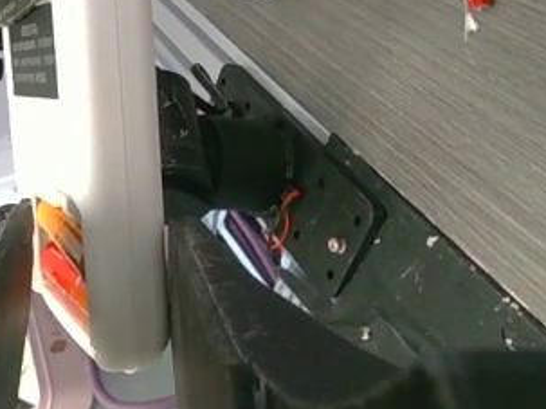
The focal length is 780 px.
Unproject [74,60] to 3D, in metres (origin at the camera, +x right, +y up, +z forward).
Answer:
(-0.033, 0.024, 0.124)

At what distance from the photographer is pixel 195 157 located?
46.4cm

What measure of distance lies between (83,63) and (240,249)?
471 mm

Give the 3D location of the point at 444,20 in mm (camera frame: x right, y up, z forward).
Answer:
(90, 100, 440)

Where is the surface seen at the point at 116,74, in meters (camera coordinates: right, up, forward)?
(-0.026, 0.021, 0.125)

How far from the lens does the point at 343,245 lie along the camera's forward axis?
0.485 meters

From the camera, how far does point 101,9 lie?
12.2 centimetres

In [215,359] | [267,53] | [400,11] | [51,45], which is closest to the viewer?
[215,359]

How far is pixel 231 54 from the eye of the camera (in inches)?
24.10

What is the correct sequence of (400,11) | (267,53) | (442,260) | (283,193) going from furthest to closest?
(267,53)
(283,193)
(400,11)
(442,260)

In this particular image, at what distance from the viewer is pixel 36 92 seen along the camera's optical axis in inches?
5.58

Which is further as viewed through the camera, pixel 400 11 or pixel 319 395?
pixel 400 11

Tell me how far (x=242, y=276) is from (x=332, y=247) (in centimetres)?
38.5

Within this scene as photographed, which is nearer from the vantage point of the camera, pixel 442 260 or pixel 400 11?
pixel 442 260

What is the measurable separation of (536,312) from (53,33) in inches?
12.48

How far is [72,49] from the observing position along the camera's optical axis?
0.124 metres

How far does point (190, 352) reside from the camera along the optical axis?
0.084m

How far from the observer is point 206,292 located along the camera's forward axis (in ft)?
0.330

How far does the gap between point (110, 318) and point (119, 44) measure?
0.153 ft

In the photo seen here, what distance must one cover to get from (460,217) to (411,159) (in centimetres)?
4.6

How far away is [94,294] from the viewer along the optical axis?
0.132 meters
